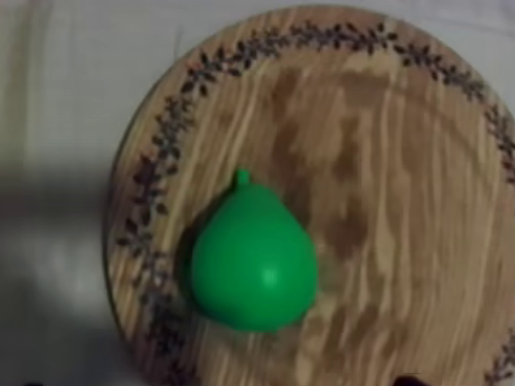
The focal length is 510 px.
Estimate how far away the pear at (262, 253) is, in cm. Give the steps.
Real size ≈ 7.1 cm
Edge pixels: (214, 321), (291, 214)
Apparent size = sqrt((291 - 214)^2 + (321 - 214)^2) = 132 px
Distance = focal length * real size / apparent size = 510 * 7.1 / 132 = 27.4 cm
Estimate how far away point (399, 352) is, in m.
0.32
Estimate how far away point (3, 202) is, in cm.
30.1
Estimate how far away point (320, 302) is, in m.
0.31
